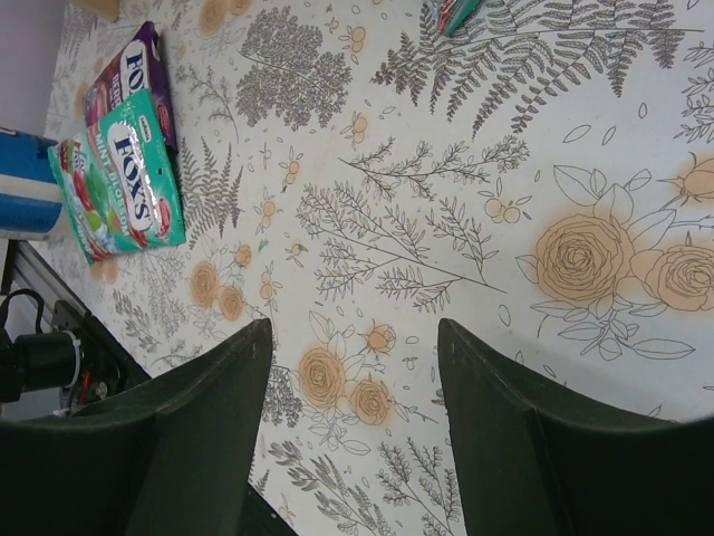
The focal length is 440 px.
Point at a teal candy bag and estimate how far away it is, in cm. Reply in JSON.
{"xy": [113, 170], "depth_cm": 40.7}
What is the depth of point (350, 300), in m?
0.275
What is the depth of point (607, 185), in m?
0.191
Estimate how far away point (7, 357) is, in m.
0.434
